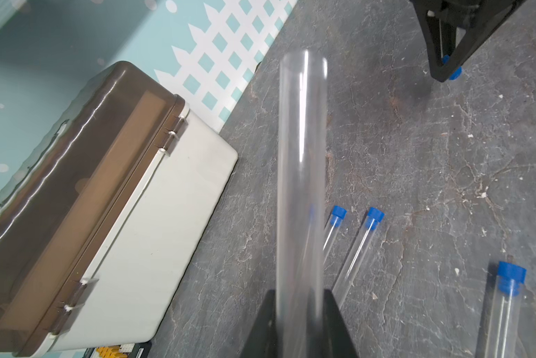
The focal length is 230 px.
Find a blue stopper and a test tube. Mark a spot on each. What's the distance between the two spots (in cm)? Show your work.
Blue stopper: pixel (511, 273), depth ≈ 17.5 cm
Test tube: pixel (502, 328), depth ≈ 17.3 cm
Difference across the image ≈ 3.9 cm
Depth difference = 17.5 - 17.3 = 0.2 cm
Total distance = √(difference across the image² + depth difference²) = √(3.9² + 0.2²) = 3.9 cm
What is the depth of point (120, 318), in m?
0.297
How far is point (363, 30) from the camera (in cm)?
43.1
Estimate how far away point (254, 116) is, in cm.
49.2
